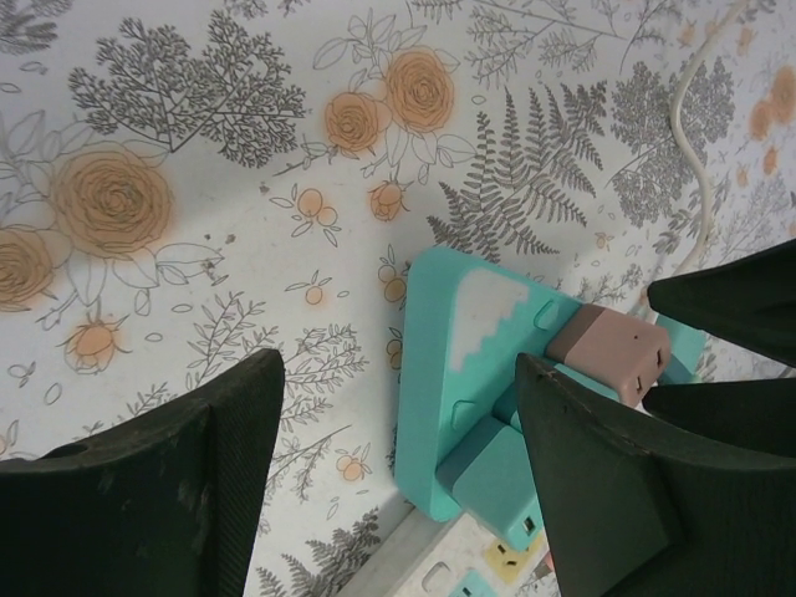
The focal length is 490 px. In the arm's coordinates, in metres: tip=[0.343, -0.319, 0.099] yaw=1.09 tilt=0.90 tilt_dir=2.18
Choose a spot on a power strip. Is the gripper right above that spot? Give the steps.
Power strip: pixel (429, 559)
Where the gripper would land: (303, 324)
Offset right in the picture: about 0.055 m
Offset up in the picture: about -0.120 m
Picture right, in the arm's axes = (cos(yaw), sin(yaw)) = (cos(1.09), sin(1.09)) = (0.462, 0.887)
Picture up, in the arm's axes = (-sin(yaw), cos(yaw)) = (-0.887, 0.462)
Move = offset right * picture right + offset up * picture up = 0.055 * (0.462, 0.887) + (-0.120) * (-0.887, 0.462) = (0.132, -0.007) m
Goal = tip + move = (0.343, -0.319) + (0.132, -0.007) = (0.475, -0.326) m
Distance to move = sqrt(0.132^2 + (-0.007)^2) = 0.132 m
Lined up (within 0.02 m)? 0.132 >= 0.02, so no
